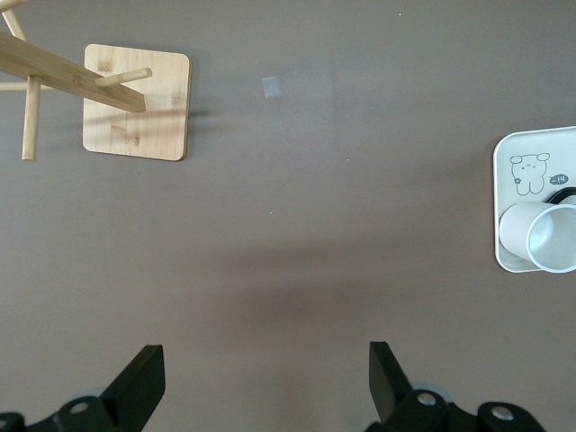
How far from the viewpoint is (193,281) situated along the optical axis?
0.581 meters

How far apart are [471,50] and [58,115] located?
644mm

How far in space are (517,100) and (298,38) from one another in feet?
1.127

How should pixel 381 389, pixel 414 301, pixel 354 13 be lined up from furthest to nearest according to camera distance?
pixel 414 301 → pixel 354 13 → pixel 381 389

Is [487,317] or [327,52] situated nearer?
[327,52]

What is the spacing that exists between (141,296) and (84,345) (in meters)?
0.142

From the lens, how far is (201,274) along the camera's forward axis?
578 mm

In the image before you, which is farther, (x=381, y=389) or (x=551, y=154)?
(x=551, y=154)

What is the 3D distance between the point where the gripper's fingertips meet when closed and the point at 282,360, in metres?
0.467

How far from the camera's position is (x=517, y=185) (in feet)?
1.772

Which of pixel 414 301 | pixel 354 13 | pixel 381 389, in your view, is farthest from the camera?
pixel 414 301

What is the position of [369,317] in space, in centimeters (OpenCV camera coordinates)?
(13.1, 16.2, 57.9)

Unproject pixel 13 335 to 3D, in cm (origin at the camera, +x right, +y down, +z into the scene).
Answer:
(-48.5, 20.2, 60.7)

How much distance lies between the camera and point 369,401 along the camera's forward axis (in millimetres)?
602

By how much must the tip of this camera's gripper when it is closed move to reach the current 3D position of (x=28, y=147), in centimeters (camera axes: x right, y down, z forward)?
(-22.6, -12.8, 14.6)

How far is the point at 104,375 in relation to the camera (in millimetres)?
612

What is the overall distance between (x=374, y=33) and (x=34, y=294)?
70.1 centimetres

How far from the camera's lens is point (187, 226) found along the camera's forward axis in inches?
22.35

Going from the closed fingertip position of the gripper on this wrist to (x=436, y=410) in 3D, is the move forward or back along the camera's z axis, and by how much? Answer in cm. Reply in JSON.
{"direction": "back", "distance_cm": 6.6}

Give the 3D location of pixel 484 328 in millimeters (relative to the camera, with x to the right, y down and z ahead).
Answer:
(323, 180, 576)

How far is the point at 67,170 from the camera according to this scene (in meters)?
0.561

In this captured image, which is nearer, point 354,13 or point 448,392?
point 354,13

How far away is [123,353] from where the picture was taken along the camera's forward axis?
60.4 centimetres

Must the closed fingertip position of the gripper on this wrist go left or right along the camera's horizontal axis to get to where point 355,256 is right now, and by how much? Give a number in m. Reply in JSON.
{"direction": "right", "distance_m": 0.114}

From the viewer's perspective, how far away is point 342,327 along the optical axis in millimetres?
583

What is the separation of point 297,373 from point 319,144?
38.7 cm

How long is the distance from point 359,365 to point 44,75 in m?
0.585
